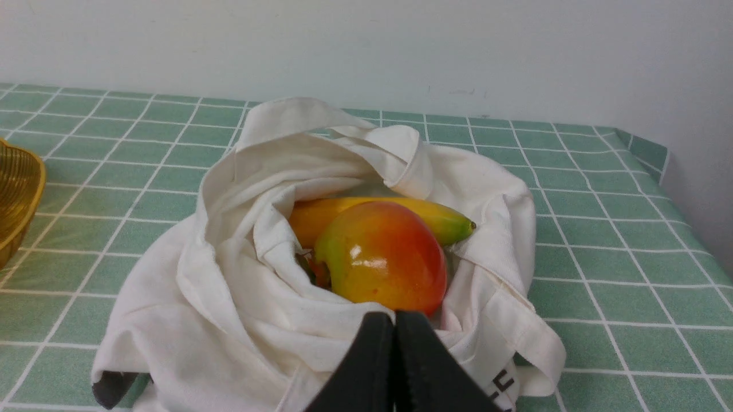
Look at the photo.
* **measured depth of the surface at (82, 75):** 0.56 m
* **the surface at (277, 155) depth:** 0.34 m
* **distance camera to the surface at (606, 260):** 0.41 m
